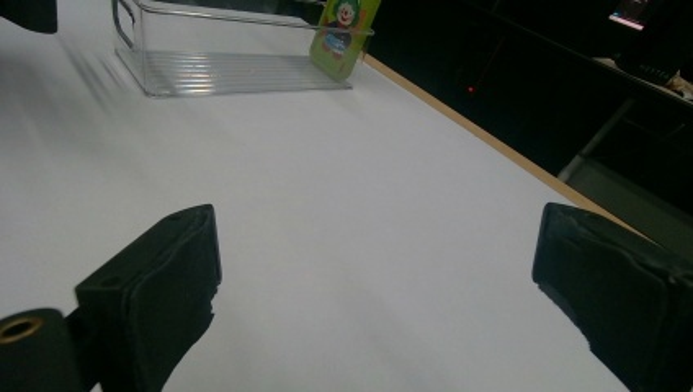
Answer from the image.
farther from viewpoint the case at [344, 33] vs the spot at [296, 296] = case at [344, 33]
the spot at [363, 25] camera range (meters) = 0.42
sensor-to-spot at [79, 262] distance (meters) = 0.17
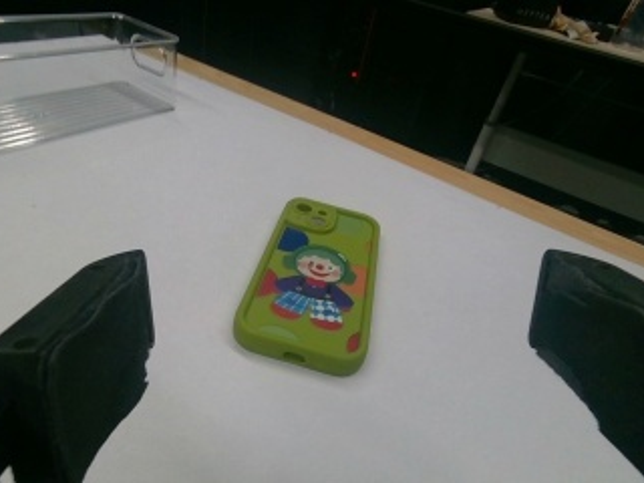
farther from viewpoint the spot at [353, 25] vs the matt green phone case at [310, 284] = spot at [353, 25]
the spot at [270, 111] camera range (meters) = 0.52
sensor-to-spot at [558, 286] distance (meters) = 0.09
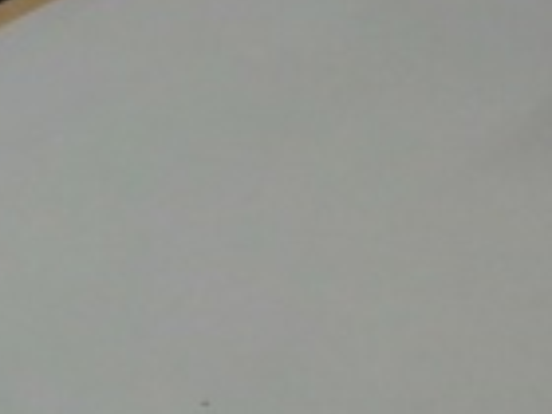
farther from viewpoint the spot at [368, 250] vs the spot at [313, 132] = spot at [313, 132]
the spot at [534, 218] camera range (meters) = 0.26
sensor-to-spot at [230, 183] distance (meters) = 0.31
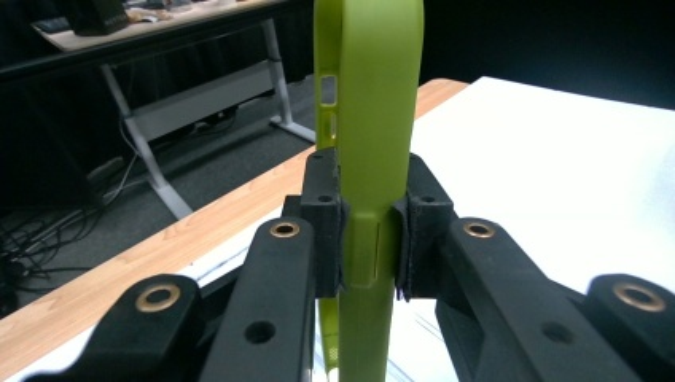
farther from viewpoint the spot at [252, 128] vs the spot at [347, 58] = spot at [252, 128]
the case at [370, 120] camera range (meters) = 0.08
sensor-to-spot at [193, 66] distance (meters) = 1.82
